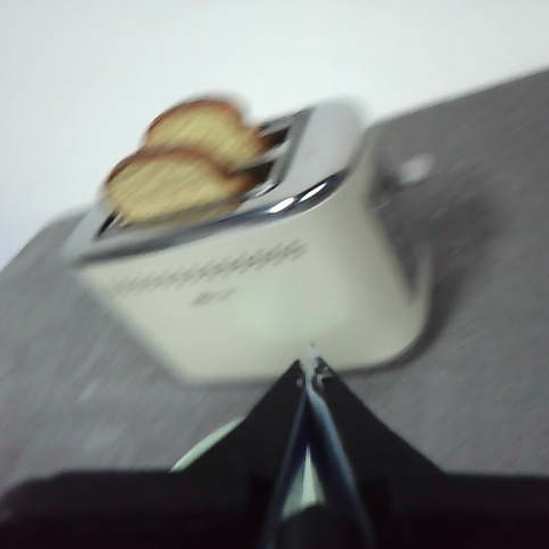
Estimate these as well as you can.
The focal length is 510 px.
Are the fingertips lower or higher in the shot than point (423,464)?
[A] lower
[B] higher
[B]
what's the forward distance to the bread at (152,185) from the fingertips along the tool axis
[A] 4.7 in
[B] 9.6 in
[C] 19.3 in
[B]
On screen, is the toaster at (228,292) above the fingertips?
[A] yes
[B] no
[A]
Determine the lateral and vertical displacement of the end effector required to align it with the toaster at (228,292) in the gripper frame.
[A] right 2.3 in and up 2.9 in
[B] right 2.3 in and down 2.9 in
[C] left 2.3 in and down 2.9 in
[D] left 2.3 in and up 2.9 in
[C]
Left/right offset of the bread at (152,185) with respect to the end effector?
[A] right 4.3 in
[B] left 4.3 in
[B]
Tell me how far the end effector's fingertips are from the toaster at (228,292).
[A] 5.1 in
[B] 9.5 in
[B]
